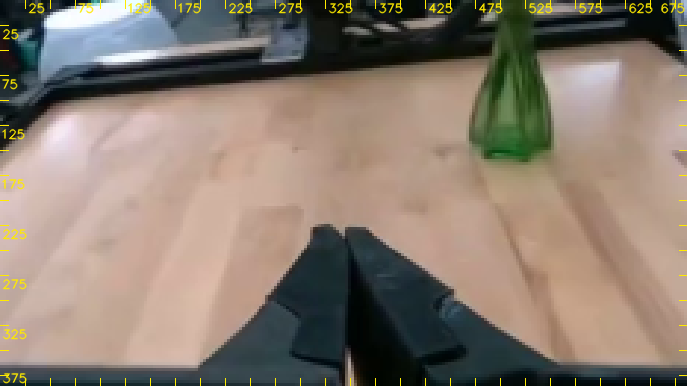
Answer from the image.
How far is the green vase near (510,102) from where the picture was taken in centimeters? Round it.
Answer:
44
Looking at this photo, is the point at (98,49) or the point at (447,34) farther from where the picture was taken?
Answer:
point at (98,49)
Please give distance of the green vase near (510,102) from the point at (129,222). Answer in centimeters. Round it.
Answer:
32
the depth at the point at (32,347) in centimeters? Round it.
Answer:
32
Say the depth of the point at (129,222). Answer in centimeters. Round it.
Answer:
43
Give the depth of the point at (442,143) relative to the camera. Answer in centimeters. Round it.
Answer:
49
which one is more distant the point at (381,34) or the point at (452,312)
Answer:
point at (381,34)
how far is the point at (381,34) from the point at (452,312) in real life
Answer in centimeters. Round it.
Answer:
65
